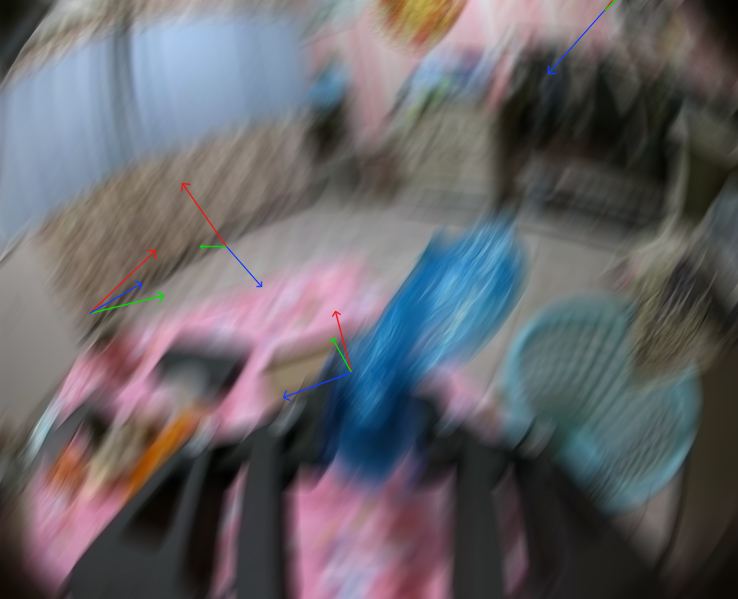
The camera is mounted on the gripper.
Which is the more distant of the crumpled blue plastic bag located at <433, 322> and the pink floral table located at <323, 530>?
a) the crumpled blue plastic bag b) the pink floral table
b

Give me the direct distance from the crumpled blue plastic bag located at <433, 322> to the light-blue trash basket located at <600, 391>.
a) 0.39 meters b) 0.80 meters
a

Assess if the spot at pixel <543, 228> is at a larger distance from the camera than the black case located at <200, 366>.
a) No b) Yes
b

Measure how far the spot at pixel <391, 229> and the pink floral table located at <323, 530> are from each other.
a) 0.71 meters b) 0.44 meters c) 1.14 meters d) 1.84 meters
d

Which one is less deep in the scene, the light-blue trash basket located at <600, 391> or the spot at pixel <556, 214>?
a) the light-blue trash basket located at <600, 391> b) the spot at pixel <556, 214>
a

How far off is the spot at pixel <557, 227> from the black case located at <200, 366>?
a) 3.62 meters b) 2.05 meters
b

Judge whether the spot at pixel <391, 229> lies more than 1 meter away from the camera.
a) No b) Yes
b

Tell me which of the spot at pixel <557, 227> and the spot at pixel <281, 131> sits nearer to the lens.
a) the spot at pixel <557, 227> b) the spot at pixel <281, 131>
a

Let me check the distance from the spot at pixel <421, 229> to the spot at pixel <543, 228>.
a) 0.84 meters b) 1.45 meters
a

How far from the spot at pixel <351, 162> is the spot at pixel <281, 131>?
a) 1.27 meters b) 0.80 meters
b

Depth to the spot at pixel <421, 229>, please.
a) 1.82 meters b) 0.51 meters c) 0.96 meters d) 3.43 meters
a

